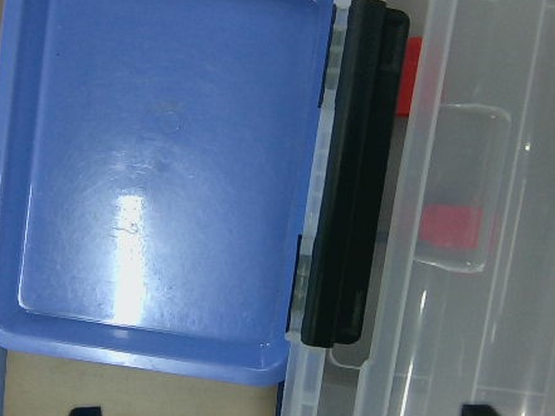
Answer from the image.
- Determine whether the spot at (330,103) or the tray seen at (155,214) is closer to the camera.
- The spot at (330,103)
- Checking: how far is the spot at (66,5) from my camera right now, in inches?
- 17.8 in
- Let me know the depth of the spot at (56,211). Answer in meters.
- 0.467 m
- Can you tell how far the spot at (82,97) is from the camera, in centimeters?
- 46.0 cm
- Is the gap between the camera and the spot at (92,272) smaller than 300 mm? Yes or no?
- No
